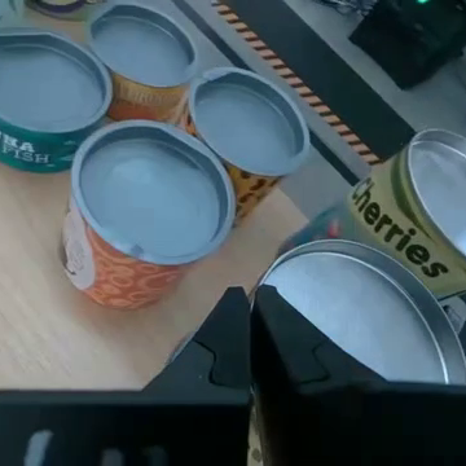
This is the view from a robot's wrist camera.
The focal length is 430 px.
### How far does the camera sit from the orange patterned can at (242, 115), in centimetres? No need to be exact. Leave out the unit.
20

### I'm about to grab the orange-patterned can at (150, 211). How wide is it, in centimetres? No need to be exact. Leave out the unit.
6

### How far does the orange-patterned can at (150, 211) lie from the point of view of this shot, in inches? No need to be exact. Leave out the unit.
6

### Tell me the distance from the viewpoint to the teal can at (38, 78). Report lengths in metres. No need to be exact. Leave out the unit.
0.20

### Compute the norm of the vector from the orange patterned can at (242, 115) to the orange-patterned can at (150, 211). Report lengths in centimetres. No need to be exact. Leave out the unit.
7

